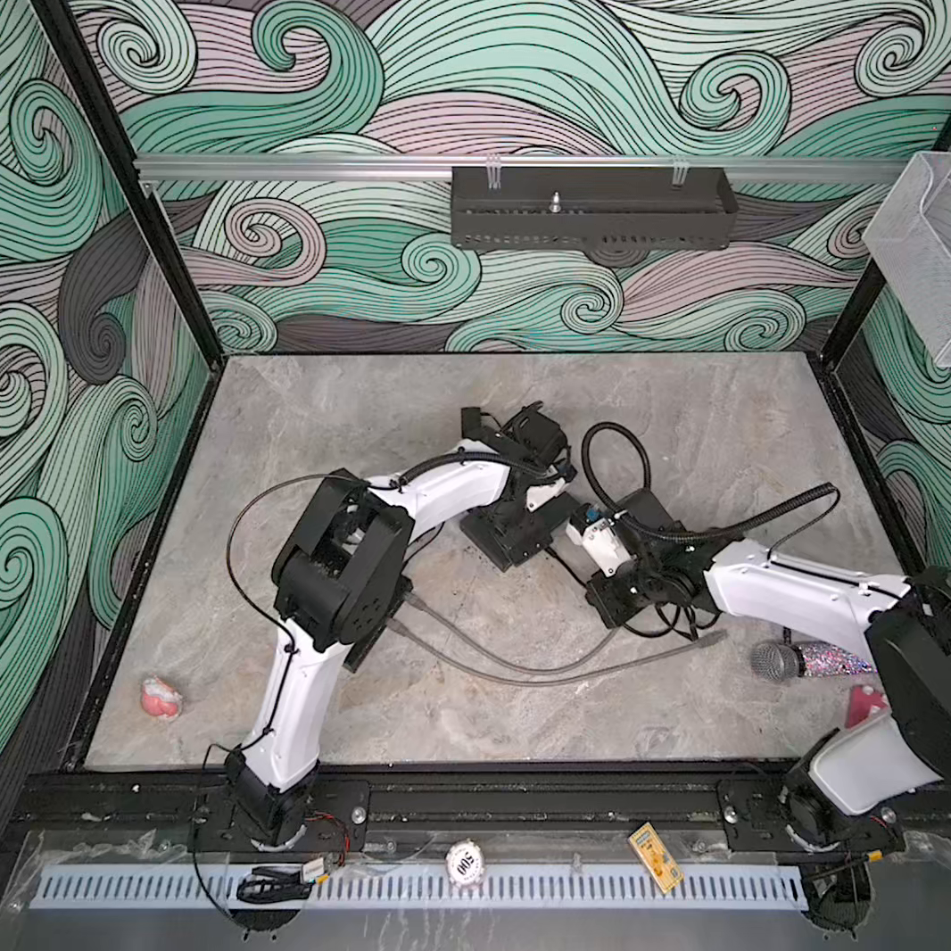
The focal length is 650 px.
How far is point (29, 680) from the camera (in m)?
0.784
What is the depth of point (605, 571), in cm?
81.1
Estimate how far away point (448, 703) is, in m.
0.838
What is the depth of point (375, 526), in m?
0.544
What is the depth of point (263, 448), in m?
1.106
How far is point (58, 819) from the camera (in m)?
0.755
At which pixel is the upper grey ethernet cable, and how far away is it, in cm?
(473, 640), 88.6 cm
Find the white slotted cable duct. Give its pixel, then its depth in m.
(479, 887), 0.706 m
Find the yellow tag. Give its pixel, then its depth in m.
(668, 872), 0.702 m
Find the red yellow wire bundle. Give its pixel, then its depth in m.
(347, 846), 0.718 m
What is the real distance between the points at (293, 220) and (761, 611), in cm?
90.6
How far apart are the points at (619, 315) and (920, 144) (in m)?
0.528
